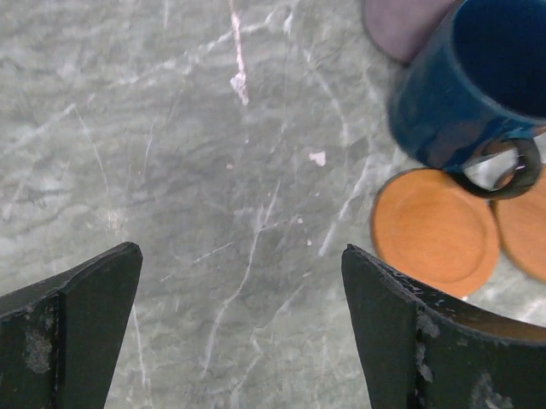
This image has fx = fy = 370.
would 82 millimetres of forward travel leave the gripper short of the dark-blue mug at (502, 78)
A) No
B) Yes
B
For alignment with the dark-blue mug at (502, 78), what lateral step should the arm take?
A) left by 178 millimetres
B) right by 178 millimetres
B
